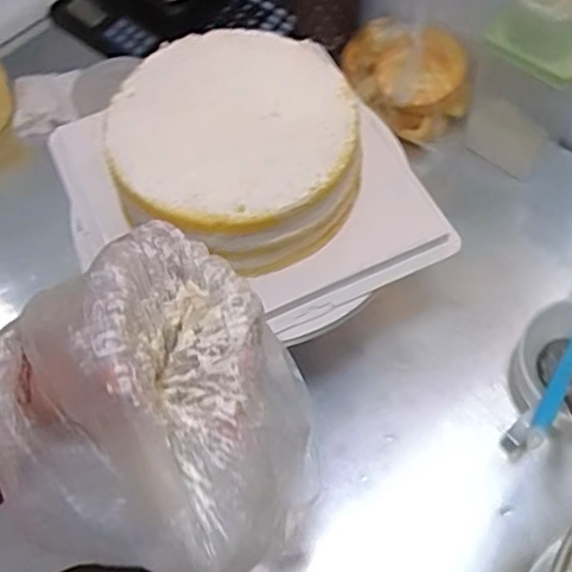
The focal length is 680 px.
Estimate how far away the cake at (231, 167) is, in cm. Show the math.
Endpoints: (105, 152), (361, 152)
True span: about 20.1 cm
Span in pixels = 361 - 105 = 256 px
Distance from the camera = focal length * true span / span in pixels = 680 * 20.1 / 256 = 53.4 cm
